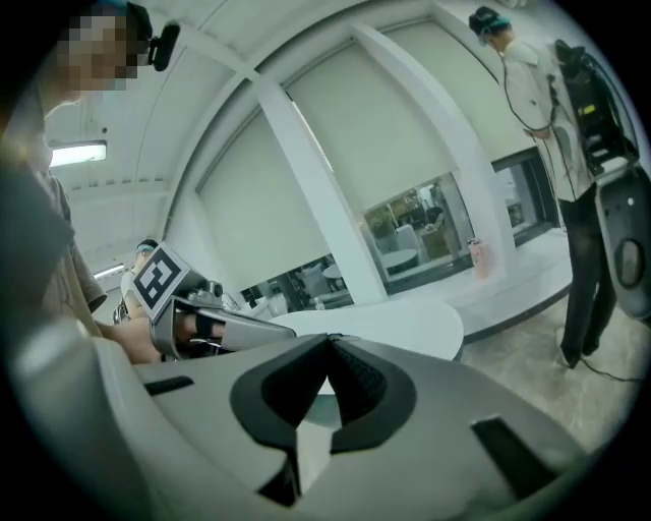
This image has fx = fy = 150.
Pixel (268,304) sits 1.376 m from the camera.
When pixel (457,175) and pixel (390,256) are compared by camera distance, the farther is pixel (390,256).
Pixel (248,174) appears at a camera distance of 1.275 m.
The scene depth at pixel (440,206) is 1.013 m.
The camera sees pixel (354,193) at a depth of 1.009 m.
From pixel (457,175) to pixel (440,206) it is 0.270 m.
Pixel (353,220) sits 1.001 m from the camera.
